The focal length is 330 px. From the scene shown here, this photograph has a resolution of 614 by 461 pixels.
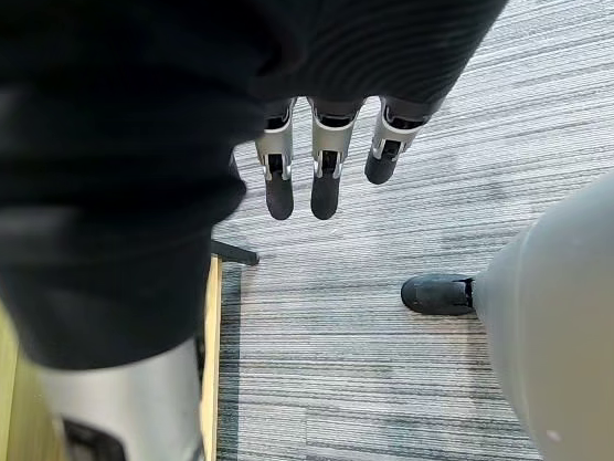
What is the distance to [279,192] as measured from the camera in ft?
0.546

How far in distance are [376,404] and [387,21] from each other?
0.592 m

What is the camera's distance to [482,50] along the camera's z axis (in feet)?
1.919

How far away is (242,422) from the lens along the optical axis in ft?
2.065

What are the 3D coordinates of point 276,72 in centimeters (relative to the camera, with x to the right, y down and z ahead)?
(-0.5, -2.8, 6.0)

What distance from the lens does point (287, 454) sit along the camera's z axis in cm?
58.5

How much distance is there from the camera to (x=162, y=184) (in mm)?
48

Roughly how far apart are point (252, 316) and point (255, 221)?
7.66 inches

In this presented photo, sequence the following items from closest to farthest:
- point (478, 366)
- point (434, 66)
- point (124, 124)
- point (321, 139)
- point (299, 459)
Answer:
point (124, 124)
point (434, 66)
point (321, 139)
point (478, 366)
point (299, 459)

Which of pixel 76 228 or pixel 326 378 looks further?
pixel 326 378

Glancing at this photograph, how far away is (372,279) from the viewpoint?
1.924 feet

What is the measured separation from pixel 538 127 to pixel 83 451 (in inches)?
25.75

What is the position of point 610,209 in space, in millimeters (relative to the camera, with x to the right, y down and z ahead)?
(115, -8, 125)

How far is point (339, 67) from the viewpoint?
0.226 ft

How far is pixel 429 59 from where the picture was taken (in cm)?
7.0

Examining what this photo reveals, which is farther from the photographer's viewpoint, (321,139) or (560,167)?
(560,167)

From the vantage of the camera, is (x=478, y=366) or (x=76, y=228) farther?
(x=478, y=366)

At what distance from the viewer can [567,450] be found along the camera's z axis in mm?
134

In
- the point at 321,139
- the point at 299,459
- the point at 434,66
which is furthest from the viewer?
the point at 299,459

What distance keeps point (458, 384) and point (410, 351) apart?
0.082 metres

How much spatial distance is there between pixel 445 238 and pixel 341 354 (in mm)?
266

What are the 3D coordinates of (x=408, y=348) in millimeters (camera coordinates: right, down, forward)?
(165, 193, 543)

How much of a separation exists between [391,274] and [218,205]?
1.802ft
